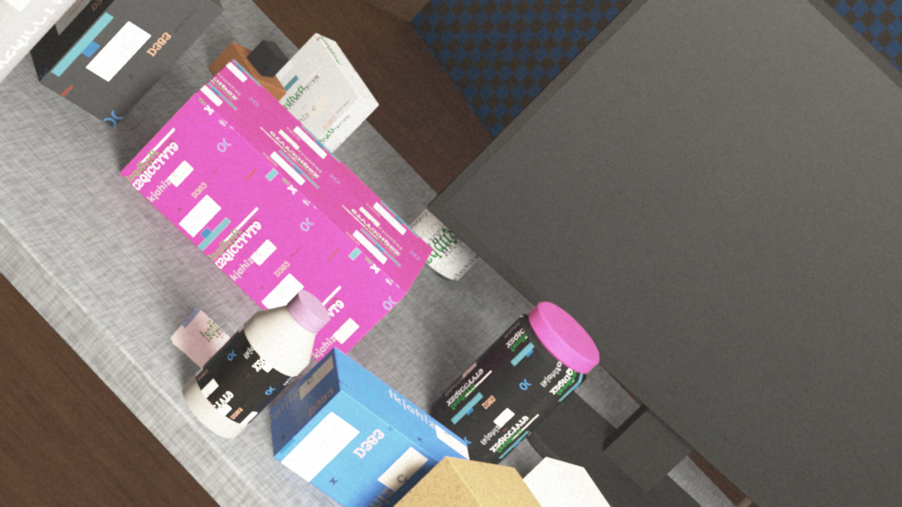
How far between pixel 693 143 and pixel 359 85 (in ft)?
1.05

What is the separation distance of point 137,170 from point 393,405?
12.01 inches

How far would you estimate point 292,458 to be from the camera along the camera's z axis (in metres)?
2.27

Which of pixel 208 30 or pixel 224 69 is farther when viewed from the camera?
pixel 208 30

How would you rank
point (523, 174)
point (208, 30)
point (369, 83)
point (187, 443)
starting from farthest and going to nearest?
1. point (369, 83)
2. point (208, 30)
3. point (523, 174)
4. point (187, 443)

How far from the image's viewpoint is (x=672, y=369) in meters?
2.73

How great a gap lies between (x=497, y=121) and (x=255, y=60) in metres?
3.55

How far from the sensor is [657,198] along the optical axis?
2.67 meters

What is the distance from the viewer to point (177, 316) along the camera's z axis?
232.7 centimetres

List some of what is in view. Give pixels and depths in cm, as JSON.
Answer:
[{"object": "box", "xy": [325, 91], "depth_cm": 279.0}]

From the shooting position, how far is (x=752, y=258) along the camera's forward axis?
105.74 inches

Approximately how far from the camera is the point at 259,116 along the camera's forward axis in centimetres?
248.8

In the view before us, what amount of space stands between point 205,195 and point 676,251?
0.46 meters

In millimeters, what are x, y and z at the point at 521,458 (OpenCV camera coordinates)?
(60, 173, 2639)

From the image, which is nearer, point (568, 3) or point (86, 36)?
point (86, 36)

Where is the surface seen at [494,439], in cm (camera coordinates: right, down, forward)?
(3.5, 15.0, 252.7)

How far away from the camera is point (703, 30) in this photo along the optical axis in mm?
2622

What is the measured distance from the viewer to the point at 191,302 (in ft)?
7.76
